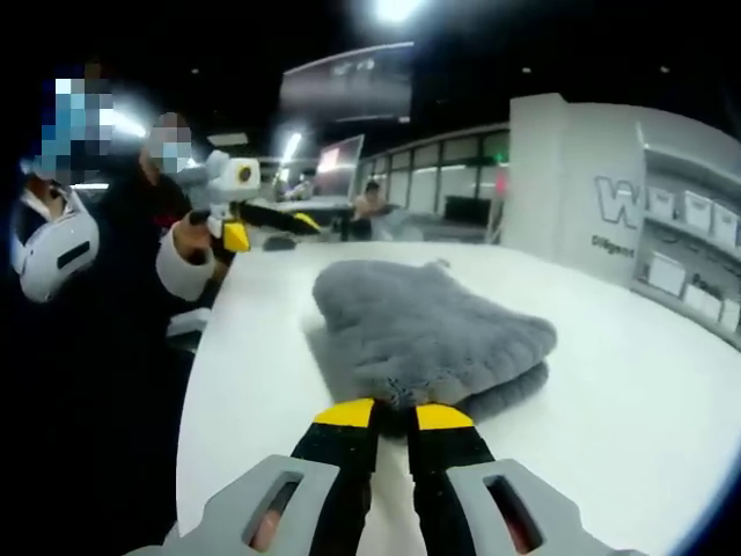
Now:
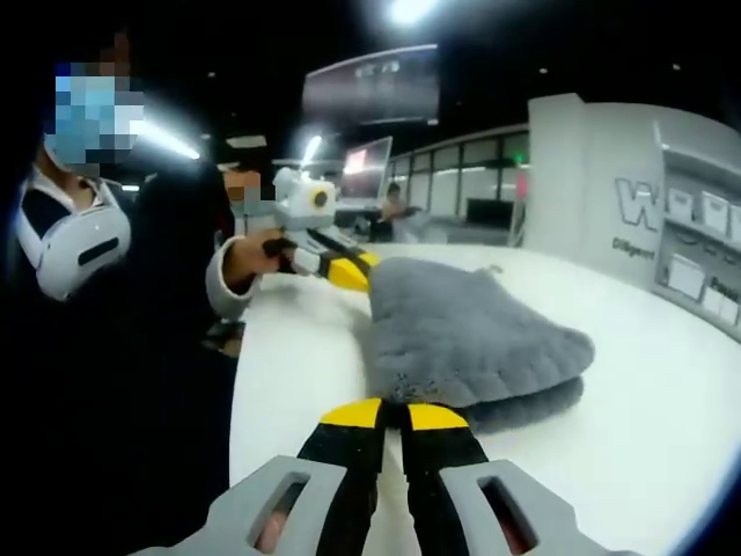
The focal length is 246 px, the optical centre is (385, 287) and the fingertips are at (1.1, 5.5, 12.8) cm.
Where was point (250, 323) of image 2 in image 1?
[209, 324]
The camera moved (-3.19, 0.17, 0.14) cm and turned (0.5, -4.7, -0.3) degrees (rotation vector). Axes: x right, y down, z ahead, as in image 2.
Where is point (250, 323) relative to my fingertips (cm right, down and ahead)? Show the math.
Same point in image 1: (209, 324)
Lens distortion: too large to triangulate
Estimated depth ≈ 25.4 cm
Right of the camera ≈ -15.8 cm
Down from the camera ≈ 4.2 cm
Offset = (right, down, depth) - fingertips = (-15.8, 4.2, 25.4) - (1.1, 5.5, 12.8) = (-16.9, -1.3, 12.6) cm
Between the fingers? no
